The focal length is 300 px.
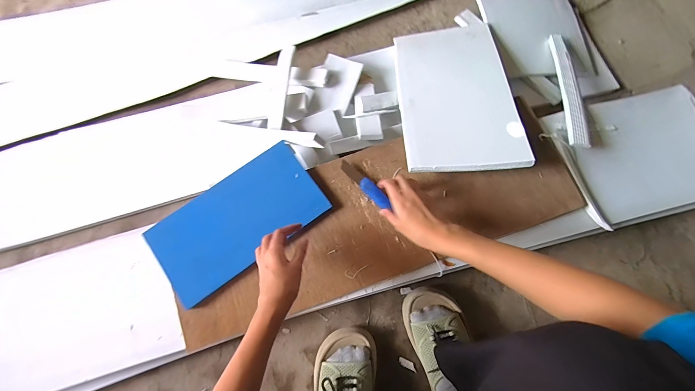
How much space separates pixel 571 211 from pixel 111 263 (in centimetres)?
80.0

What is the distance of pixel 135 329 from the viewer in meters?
0.501

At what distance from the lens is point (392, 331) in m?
0.555

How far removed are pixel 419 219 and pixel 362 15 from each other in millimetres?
550

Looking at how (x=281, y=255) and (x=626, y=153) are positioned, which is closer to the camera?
(x=281, y=255)

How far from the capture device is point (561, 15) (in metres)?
0.665

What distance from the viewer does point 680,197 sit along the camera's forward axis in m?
0.554

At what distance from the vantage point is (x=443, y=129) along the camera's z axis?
53.7 cm

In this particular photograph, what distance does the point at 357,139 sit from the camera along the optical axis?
1.914 ft

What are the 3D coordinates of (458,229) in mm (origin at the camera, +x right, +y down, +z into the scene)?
(146, 44, 398)

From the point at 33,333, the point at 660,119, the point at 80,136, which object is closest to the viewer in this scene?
the point at 33,333

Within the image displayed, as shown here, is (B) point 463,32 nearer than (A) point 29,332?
No

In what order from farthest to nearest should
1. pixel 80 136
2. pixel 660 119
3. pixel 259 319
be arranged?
pixel 80 136 → pixel 660 119 → pixel 259 319

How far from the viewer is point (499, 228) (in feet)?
1.716

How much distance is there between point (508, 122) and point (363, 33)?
40.6cm

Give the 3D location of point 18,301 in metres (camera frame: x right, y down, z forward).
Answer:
(-0.534, 0.173, 0.490)

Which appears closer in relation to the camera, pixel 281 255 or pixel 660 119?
pixel 281 255

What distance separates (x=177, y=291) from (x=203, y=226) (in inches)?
4.27

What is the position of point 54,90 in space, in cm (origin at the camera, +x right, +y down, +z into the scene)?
(-66.9, -24.1, 68.9)

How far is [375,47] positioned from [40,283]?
30.86 inches

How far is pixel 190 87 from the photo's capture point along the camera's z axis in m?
0.698

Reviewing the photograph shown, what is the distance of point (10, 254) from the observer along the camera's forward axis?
2.001 feet

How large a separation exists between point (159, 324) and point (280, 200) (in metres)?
0.289
